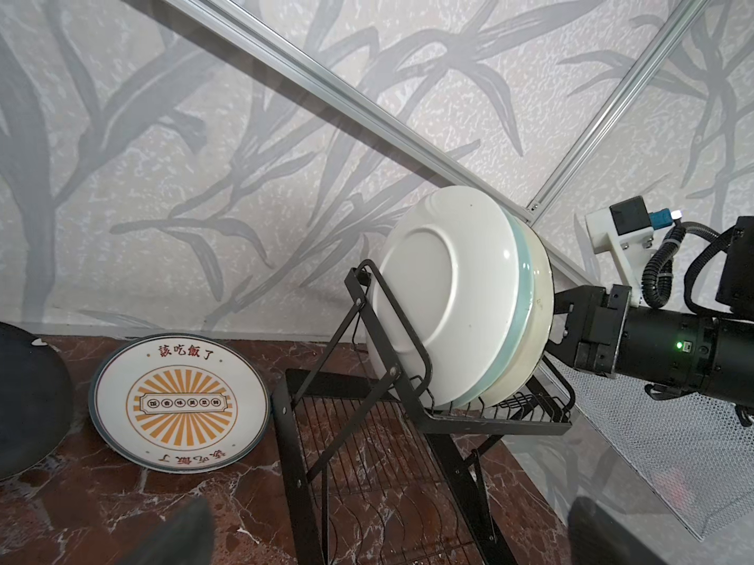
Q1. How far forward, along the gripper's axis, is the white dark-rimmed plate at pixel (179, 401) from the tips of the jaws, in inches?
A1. around 11.7 in

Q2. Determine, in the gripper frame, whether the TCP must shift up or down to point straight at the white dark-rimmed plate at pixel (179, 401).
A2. down

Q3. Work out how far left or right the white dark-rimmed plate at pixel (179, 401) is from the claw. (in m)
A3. left by 0.262 m

